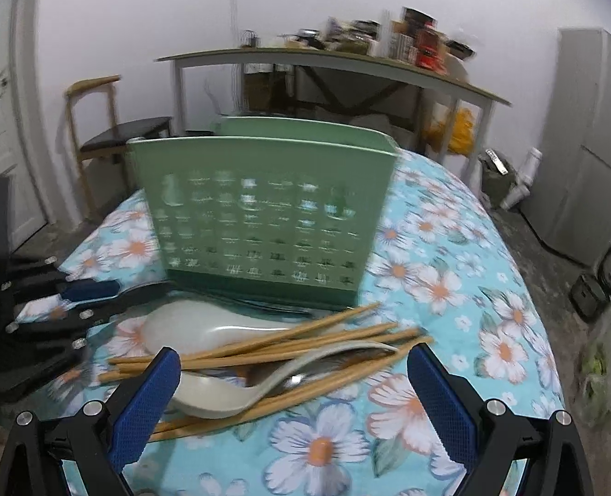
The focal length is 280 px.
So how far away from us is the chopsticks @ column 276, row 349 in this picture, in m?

0.195

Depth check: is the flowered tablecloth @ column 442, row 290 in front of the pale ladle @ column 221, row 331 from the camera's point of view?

No.

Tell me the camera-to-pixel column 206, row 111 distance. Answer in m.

1.730

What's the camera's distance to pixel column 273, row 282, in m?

0.232

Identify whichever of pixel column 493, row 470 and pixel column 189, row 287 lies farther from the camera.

pixel column 189, row 287

